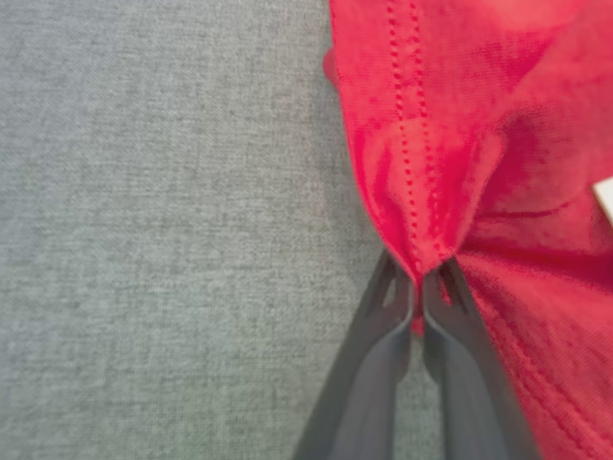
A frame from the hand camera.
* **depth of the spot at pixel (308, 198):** 11.6 centimeters
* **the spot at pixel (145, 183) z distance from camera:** 11.9 centimeters
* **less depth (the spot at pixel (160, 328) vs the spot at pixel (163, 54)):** the spot at pixel (160, 328)
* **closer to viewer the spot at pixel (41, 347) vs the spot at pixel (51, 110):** the spot at pixel (41, 347)
